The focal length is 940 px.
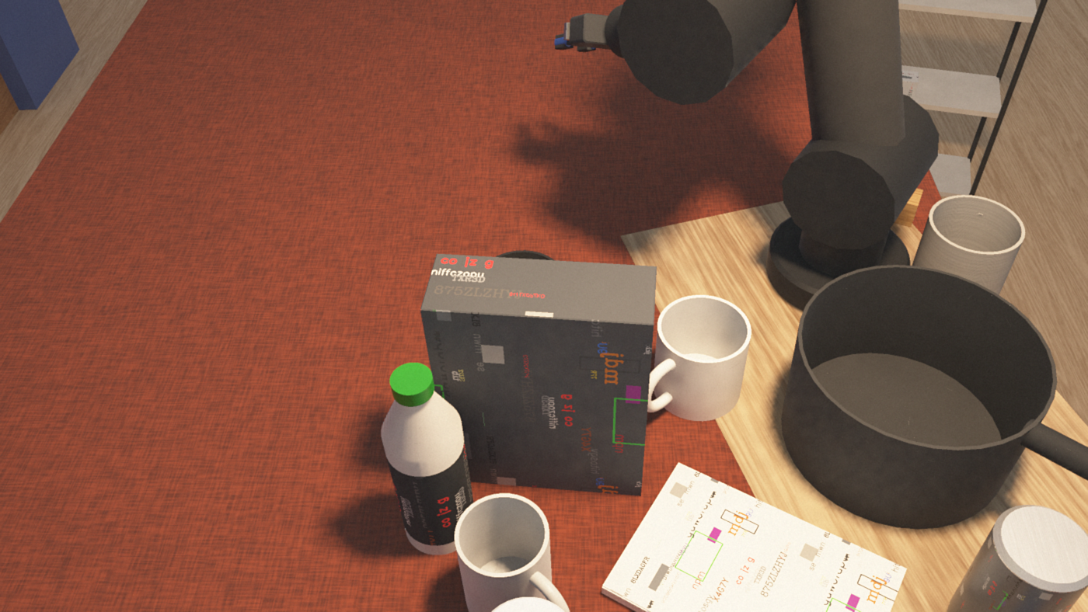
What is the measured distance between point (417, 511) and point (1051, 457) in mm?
477

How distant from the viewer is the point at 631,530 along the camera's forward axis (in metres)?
0.788

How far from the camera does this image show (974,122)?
2537 millimetres

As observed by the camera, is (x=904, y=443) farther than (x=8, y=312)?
No

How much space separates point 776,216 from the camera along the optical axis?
106.1 cm

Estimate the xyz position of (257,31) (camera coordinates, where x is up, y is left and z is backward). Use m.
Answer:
(0.406, 0.423, -1.391)

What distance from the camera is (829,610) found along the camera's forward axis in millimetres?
721

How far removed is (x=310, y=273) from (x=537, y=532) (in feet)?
1.448

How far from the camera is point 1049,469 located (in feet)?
2.676

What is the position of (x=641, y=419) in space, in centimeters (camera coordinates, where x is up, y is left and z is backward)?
(-8.8, -7.6, -73.3)

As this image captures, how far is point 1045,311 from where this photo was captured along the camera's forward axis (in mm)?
2043

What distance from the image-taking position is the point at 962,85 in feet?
7.282

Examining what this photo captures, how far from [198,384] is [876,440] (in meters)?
0.621

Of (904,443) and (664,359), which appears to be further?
(664,359)

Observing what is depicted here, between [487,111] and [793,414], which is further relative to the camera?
[487,111]

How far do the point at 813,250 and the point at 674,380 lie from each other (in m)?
0.220

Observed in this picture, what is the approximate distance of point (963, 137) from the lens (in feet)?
8.169
